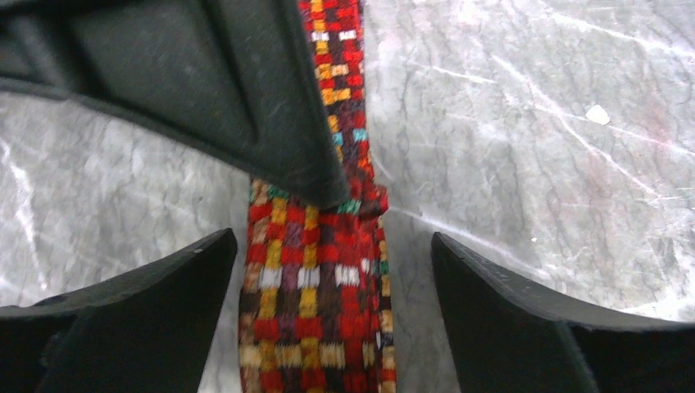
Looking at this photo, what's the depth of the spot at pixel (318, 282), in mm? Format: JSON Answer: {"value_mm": 115}
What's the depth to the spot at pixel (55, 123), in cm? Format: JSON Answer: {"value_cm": 18.6}
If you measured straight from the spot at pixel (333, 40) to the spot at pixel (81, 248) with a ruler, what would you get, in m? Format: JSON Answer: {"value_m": 0.158}
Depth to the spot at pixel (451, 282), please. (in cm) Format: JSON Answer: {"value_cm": 12.1}
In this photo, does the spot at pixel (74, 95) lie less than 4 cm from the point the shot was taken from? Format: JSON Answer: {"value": false}
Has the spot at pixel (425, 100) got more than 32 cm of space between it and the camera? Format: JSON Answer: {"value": false}
